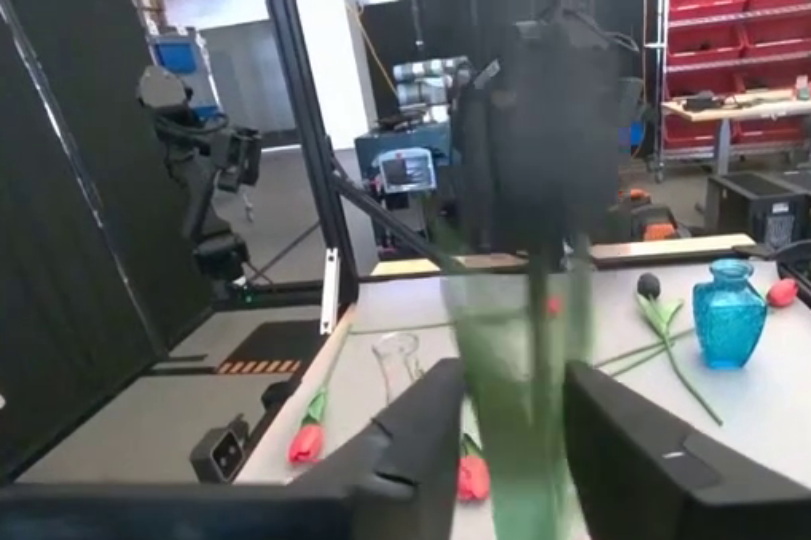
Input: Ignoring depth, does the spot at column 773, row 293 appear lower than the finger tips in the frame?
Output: No.
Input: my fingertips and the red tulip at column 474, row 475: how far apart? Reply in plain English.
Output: The fingertips are 0.417 m from the red tulip at column 474, row 475.
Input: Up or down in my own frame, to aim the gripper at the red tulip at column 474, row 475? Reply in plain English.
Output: For pointing at the red tulip at column 474, row 475, the required vertical shift in the gripper's frame is down.
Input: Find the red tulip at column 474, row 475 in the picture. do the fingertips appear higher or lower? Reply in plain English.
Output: The fingertips are higher in the picture.
